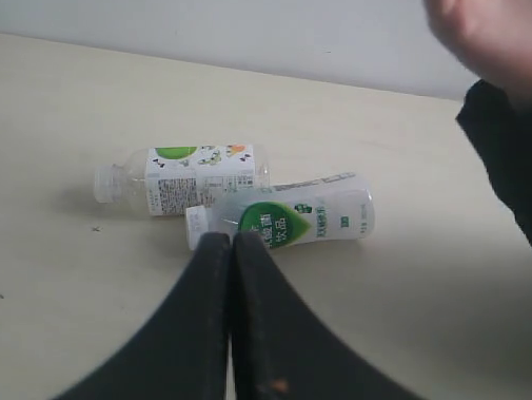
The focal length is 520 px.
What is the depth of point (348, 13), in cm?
73.0
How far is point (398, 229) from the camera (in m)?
0.539
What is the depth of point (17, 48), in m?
0.922
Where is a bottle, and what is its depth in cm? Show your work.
Pixel: (172, 178)
Opposite edges: (180, 147), (183, 214)
Size in the image = √((183 − 180)² + (214 − 147)²) = 67 px
Real size ≈ 7.0 cm
Distance from the camera = focal length × real size ÷ size in the image = 520 × 7.0 ÷ 67 = 54.3 cm
